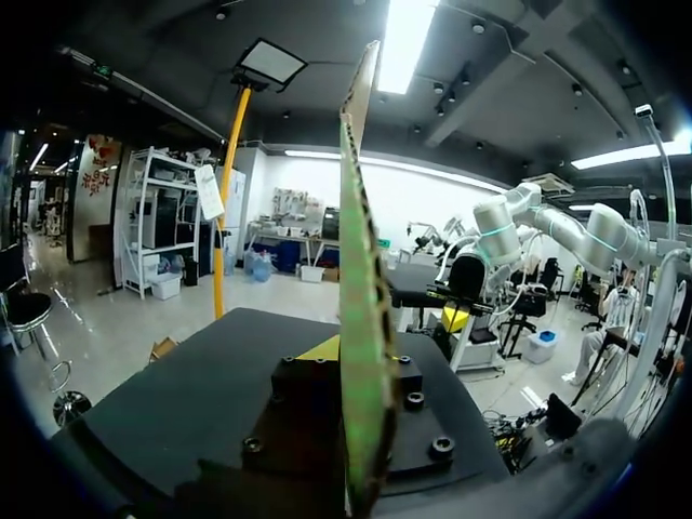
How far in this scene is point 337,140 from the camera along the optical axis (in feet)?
14.068

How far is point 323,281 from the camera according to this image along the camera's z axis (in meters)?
4.223

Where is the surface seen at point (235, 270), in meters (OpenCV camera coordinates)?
(-2.143, 0.326, 3.969)

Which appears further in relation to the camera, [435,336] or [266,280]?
[266,280]

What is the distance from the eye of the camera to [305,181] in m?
4.852

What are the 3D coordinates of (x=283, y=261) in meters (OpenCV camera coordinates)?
(-1.262, 0.145, 4.381)

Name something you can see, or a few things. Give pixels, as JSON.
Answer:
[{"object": "cardboard", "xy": [362, 325]}]

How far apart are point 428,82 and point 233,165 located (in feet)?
13.551

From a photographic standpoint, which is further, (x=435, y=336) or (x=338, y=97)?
(x=338, y=97)

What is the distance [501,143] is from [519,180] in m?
1.224

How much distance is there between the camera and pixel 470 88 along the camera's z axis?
196.3 centimetres

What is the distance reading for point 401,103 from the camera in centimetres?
321.3

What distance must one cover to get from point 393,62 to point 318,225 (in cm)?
369.8

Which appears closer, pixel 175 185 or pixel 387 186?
pixel 175 185

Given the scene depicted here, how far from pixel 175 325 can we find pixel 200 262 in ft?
6.134

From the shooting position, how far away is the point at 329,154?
15.176ft

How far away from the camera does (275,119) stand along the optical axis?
426.8 centimetres

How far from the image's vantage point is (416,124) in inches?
153.30
